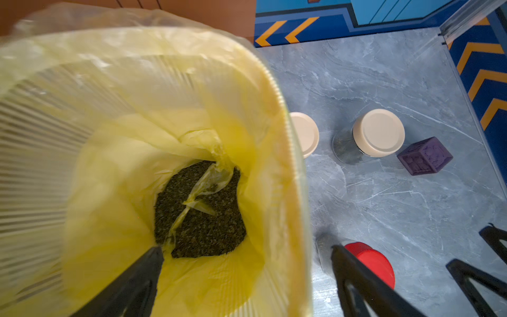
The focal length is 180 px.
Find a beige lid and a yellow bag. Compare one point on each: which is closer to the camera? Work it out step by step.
Beige lid: at (379, 130), depth ≈ 32.2 cm
Yellow bag: at (124, 103), depth ≈ 18.0 cm
Depths: 18.0 < 32.2
Answer: yellow bag
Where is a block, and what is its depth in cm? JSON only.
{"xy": [425, 157], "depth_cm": 37.5}
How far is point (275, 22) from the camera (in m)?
0.439
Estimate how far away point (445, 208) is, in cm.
41.0
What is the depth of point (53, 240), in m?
0.174
